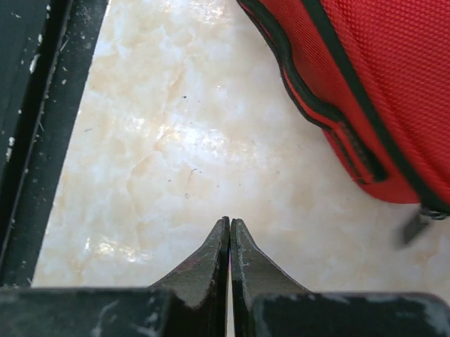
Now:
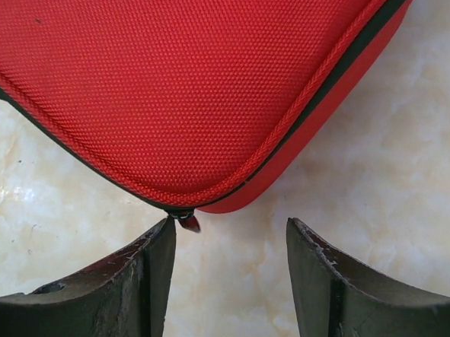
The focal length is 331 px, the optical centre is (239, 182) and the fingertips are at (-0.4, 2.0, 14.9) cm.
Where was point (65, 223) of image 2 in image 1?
[227, 173]
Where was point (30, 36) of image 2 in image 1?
out of view
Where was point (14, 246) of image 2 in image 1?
[170, 185]
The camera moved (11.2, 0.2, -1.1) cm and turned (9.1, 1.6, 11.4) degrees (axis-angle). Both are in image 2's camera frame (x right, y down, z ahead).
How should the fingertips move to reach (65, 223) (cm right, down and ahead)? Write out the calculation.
Same point in image 1: (227, 173)
Lens distortion: small
With the camera's turn undone = (227, 173) rotated by (-9.1, -1.6, -11.4) degrees = (221, 229)
Disparity in x = 221 − 65 = 156 px
Pixels from centre = 221 − 239 = -18 px
Depth = (focal length × move right − pixels from centre × move ahead) ÷ disparity = (331 × 11.2 − (-18) × (-1.1)) ÷ 156 = (3707.2 − 19.8) ÷ 156 = 3687.4 ÷ 156 = 23.6 cm
Right of the camera = (x − centre x) × depth ÷ focal length = (65 − 239) × 23.6 ÷ 331 = -12.4 cm
Down from the camera = (y − centre y) × depth ÷ focal length = (223 − 182) × 23.6 ÷ 331 = 2.9 cm
From the fingertips = (right, down, depth) − fingertips = (-12.4, 2.9, 23.6) − (-0.4, 2.0, 14.9) = (-12.0, 0.9, 8.7) cm
Would closing now pinch that exact spot? no
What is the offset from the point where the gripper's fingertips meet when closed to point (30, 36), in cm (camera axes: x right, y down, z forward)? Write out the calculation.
Same point in image 1: out of view, so can't triangulate
Estimated depth ≈ 13.2 cm
Right of the camera ≈ -8.5 cm
Down from the camera ≈ -5.9 cm
From the fingertips = (right, down, depth) − fingertips = (-8.5, -5.9, 13.2) − (-0.4, 2.0, 14.9) = (-8.1, -7.9, -1.7) cm
Would closing now pinch that exact spot? no
